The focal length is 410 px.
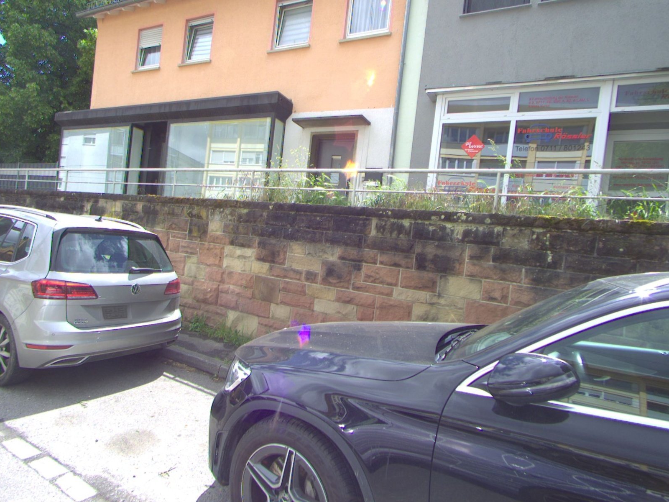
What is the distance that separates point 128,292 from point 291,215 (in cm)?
209

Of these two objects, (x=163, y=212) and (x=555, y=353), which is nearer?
(x=555, y=353)

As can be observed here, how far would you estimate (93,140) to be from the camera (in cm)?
1288

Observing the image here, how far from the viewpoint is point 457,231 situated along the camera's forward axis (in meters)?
4.22

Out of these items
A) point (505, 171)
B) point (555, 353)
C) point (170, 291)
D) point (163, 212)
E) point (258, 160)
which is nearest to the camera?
point (555, 353)

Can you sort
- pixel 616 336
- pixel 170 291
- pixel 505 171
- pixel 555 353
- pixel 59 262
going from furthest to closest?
pixel 170 291
pixel 505 171
pixel 59 262
pixel 555 353
pixel 616 336

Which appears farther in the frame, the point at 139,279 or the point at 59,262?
the point at 139,279

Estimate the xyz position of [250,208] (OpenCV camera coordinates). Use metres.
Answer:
(-1.12, -0.54, 5.41)

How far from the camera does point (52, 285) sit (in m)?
3.40

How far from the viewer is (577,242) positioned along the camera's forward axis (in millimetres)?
3711

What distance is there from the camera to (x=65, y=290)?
340 cm

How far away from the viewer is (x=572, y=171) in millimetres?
3919

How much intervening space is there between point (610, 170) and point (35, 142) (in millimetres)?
17211

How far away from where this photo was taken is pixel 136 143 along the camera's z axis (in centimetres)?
1203

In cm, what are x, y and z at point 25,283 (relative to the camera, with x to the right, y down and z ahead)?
(-261, 27, 333)

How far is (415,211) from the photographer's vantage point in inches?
174

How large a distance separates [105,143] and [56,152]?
3753 millimetres

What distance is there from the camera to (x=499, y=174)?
4.26 m

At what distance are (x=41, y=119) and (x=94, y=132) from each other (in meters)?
3.12

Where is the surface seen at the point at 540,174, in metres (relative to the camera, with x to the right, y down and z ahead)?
(1.94, -0.69, 4.05)

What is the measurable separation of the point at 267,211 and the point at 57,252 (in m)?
2.48

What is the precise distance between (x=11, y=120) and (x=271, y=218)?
1338 centimetres

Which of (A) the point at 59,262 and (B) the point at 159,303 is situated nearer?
(A) the point at 59,262
